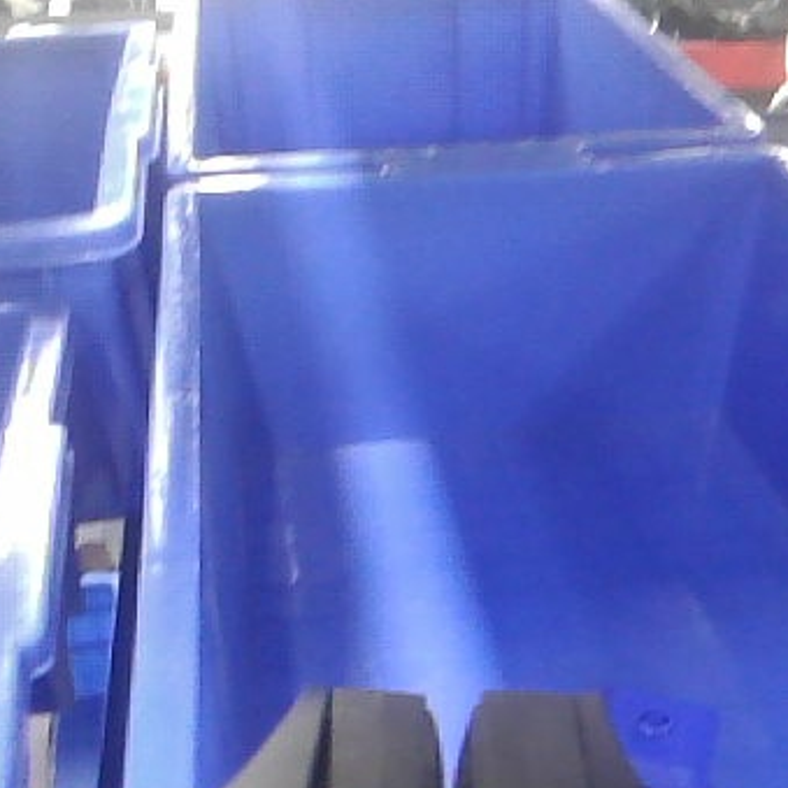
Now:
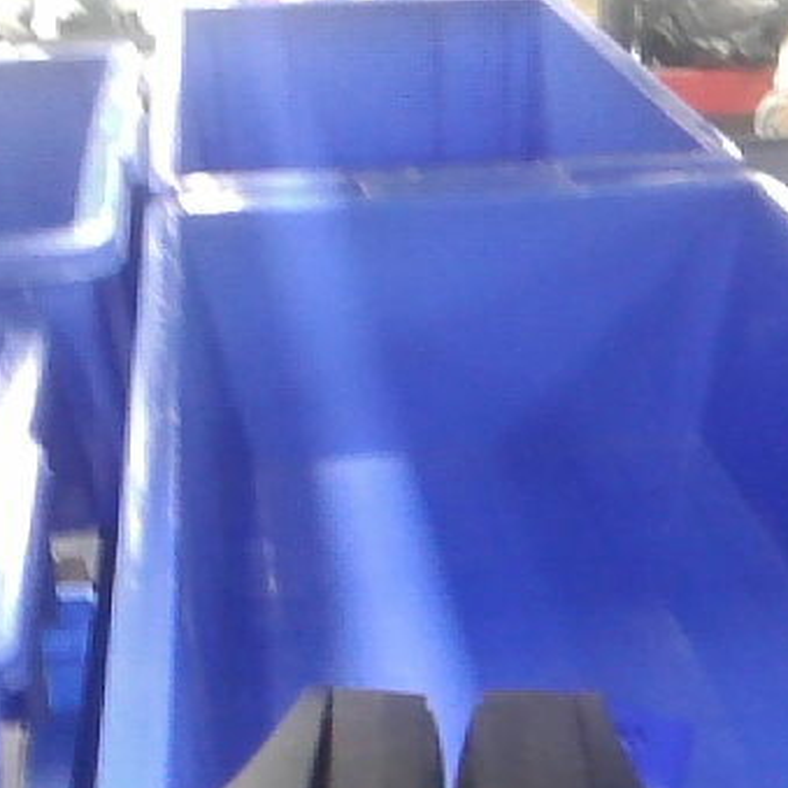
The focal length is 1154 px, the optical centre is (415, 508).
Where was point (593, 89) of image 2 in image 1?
[614, 64]
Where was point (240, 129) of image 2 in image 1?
[258, 109]
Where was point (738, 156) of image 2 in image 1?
[759, 131]
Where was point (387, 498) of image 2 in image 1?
[407, 481]
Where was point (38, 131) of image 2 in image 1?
[55, 114]
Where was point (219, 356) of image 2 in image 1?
[239, 340]
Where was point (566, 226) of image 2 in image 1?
[587, 205]
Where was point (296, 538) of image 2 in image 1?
[317, 521]
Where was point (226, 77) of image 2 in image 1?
[243, 57]
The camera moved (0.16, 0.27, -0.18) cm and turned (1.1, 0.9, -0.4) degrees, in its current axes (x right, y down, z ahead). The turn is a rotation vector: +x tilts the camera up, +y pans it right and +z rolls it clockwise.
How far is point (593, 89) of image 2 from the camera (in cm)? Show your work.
Match in image 1: (614, 64)
Lens distortion: small
Without the rotation = (614, 64) rotated by (-1.1, -0.9, 0.4) degrees = (597, 92)
Parallax in x = 597 − 593 = 4 px, too small to triangulate
Depth by eye ≈ 92.1 cm
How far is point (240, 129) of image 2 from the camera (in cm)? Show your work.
Match in image 1: (258, 109)
Lens distortion: small
Without the rotation = (258, 109) rotated by (-1.1, -0.9, 0.4) degrees = (243, 132)
Parallax in x = 243 − 240 = 3 px, too small to triangulate
Depth by eye ≈ 105.1 cm
